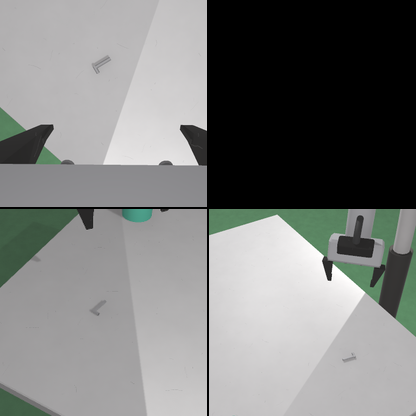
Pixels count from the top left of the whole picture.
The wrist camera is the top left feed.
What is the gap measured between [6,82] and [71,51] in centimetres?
14.1

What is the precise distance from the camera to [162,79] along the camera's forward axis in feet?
1.052

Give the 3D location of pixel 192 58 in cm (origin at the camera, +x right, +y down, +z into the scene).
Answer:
(17.3, -8.8, 31.1)

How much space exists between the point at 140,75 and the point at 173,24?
11.1 centimetres

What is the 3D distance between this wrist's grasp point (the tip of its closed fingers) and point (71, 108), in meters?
0.233

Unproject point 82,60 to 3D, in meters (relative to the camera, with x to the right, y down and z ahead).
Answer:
(-0.041, -0.083, 0.320)

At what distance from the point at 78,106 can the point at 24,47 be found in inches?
5.83

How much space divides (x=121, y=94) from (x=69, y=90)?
0.340 feet

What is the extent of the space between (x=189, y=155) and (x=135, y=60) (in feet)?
0.768

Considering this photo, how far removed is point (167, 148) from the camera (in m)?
0.347

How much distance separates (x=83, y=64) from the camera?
321mm

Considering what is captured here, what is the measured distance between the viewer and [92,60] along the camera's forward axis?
0.319 m

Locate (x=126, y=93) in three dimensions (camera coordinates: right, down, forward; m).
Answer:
(0.045, -0.021, 0.328)

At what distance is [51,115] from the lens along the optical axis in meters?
0.342

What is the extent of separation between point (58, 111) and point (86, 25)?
0.174 meters

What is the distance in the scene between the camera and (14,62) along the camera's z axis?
0.325m

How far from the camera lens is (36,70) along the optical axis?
1.070 ft

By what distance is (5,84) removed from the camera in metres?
0.333

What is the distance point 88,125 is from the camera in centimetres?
34.4
